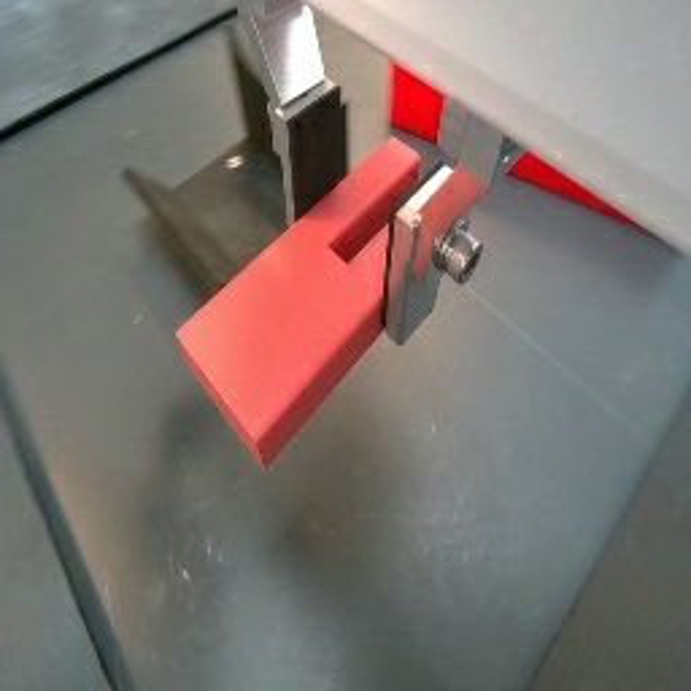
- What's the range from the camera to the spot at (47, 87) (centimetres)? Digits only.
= 38.8
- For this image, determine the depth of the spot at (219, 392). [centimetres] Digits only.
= 12.1
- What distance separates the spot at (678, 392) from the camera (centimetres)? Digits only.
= 23.5
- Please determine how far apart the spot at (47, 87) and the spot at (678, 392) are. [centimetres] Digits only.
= 52.7
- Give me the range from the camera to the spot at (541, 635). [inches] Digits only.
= 7.3
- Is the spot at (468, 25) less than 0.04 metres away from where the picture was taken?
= no
